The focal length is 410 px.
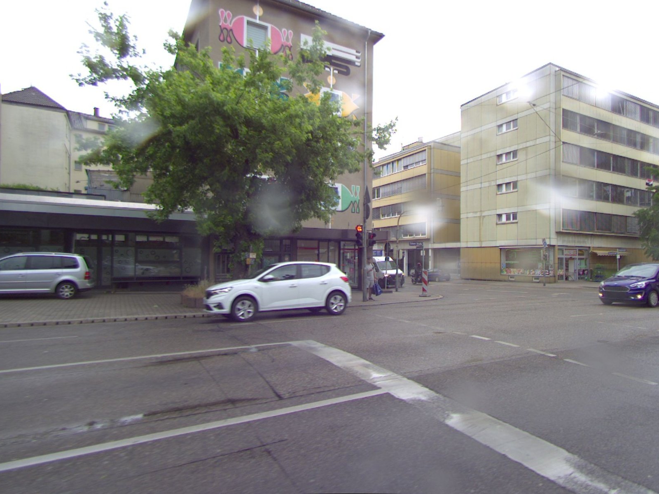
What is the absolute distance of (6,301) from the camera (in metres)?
13.6

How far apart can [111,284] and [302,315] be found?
12.8 meters

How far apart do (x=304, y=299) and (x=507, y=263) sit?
4051 centimetres

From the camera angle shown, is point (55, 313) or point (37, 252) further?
point (37, 252)

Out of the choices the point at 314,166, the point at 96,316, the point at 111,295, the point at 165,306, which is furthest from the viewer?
the point at 111,295

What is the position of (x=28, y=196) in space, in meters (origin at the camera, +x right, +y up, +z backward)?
(-12.84, 2.08, -18.26)

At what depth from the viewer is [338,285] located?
11.6 m

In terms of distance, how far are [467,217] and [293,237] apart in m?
27.5

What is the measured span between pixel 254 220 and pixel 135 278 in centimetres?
871

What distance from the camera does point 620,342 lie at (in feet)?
21.6

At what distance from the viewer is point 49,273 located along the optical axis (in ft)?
51.0

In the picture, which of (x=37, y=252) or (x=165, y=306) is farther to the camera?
(x=37, y=252)

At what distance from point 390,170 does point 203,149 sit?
4717 cm

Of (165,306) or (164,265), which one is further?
(164,265)

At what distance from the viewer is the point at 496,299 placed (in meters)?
14.8

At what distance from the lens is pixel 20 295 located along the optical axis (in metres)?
15.4

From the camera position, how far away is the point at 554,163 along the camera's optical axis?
3614cm

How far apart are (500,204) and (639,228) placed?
14.6 metres

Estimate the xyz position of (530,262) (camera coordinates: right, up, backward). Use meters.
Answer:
(20.86, -1.60, -40.83)

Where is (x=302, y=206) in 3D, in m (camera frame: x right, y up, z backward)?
(-0.99, 1.44, -15.08)

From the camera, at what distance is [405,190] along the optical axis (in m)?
54.2

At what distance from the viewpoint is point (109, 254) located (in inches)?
778

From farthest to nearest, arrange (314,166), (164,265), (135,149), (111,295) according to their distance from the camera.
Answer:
(164,265) → (111,295) → (314,166) → (135,149)
